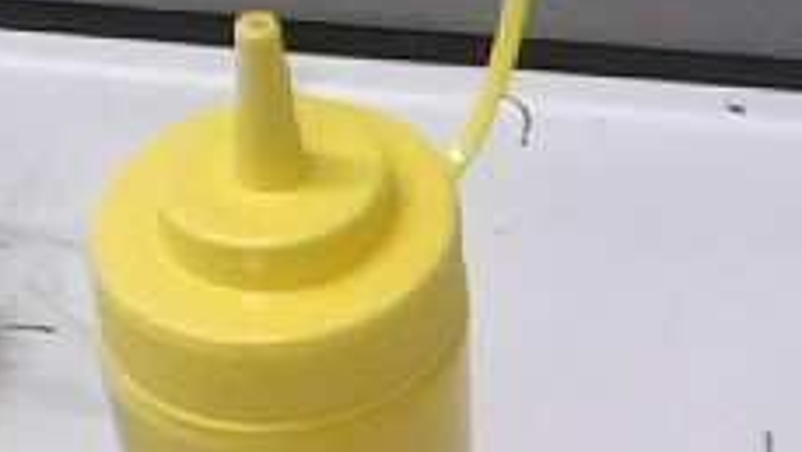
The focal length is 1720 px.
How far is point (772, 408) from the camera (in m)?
0.463
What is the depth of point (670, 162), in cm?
53.9
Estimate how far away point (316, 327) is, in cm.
26.4
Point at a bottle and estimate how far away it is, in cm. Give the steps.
Location: (278, 240)
Edge pixels: (95, 276), (468, 316)
Size in the image = √((468 − 95)² + (316 − 276)²) = 375 px
Actual size ≈ 6.1 cm
Distance from the camera = focal length × actual size ÷ size in the image = 1720 × 6.1 ÷ 375 = 28.0 cm
